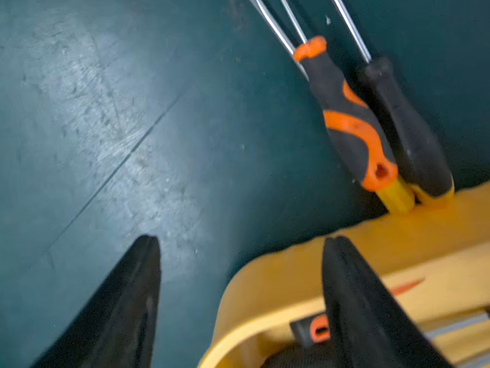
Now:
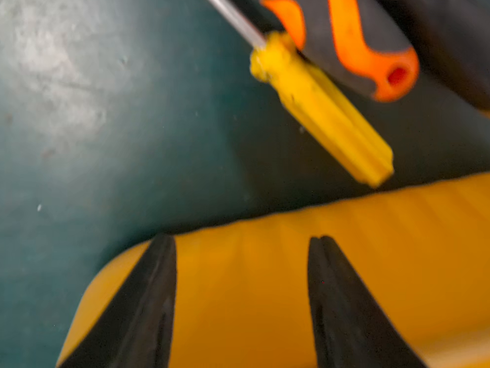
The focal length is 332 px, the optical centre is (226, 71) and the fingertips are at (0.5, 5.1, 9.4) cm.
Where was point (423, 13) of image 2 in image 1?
[391, 113]
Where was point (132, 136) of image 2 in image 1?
[245, 194]
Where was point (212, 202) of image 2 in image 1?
[295, 229]
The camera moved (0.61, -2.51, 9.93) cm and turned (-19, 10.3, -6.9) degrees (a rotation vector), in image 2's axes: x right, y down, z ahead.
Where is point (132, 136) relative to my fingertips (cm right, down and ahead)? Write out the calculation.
Match in image 1: (245, 194)
Lens distortion: small, but non-square pixels can throw off triangulation
Estimated depth ≈ 13.3 cm
Right of the camera ≈ -3.8 cm
Down from the camera ≈ 2.4 cm
From the fingertips = (right, down, depth) - fingertips = (-3.8, 2.4, 13.3) - (0.5, 5.1, 9.4) = (-4.3, -2.7, 3.9) cm
Between the fingers? no
